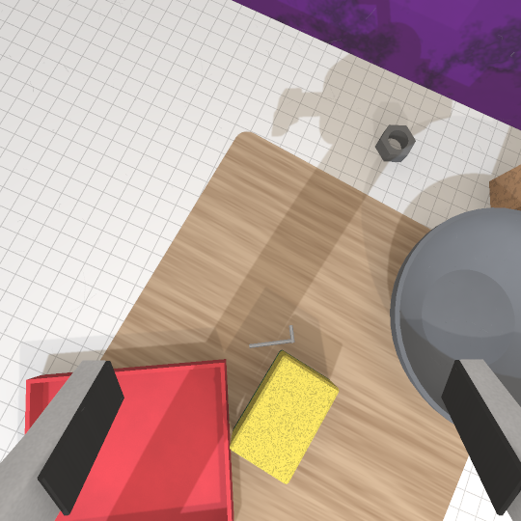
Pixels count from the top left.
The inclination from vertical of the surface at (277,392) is 90°.
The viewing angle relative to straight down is 8°.
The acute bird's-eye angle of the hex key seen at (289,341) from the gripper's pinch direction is 7°.
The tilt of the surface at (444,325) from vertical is 90°.
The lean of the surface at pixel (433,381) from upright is 52°.
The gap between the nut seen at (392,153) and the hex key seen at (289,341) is 8 inches.
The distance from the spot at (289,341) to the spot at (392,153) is 8 inches.
